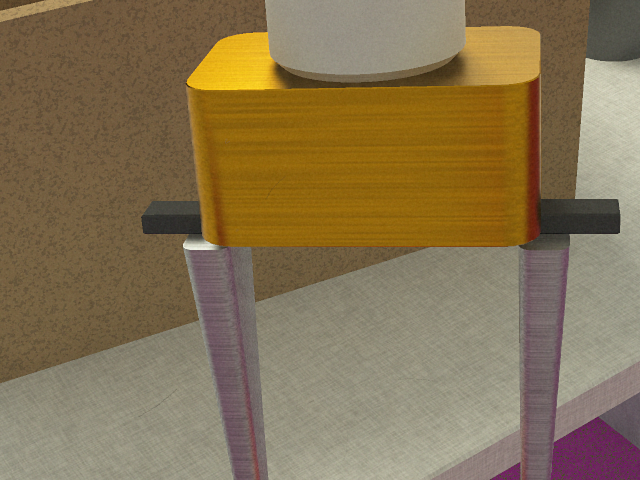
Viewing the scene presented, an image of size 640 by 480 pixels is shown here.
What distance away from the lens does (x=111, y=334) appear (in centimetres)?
79.2

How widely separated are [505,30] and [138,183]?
398 millimetres

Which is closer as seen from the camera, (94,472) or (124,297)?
(94,472)

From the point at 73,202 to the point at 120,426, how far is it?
0.13 m

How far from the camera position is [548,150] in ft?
2.82

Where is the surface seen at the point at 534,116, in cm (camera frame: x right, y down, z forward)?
(5.4, -3.1, 33.8)

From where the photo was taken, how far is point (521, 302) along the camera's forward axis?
37.0cm

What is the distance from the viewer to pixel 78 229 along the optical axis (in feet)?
2.44

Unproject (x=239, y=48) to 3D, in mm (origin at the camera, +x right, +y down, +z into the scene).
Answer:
(-22, -53, 378)

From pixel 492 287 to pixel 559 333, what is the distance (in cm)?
45.4

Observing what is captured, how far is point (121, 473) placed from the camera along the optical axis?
2.345ft

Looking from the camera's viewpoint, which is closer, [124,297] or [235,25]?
[235,25]

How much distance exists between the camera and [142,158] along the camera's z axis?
0.73m

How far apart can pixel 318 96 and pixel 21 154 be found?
15.58 inches

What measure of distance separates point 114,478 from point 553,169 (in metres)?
0.35

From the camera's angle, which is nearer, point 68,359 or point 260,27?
point 260,27

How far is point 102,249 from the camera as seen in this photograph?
2.482 feet

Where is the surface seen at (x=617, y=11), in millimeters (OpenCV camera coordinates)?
(223, -171, 1015)

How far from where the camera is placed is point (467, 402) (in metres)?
0.74

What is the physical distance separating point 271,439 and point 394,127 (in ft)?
1.36

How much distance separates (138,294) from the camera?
2.573 ft
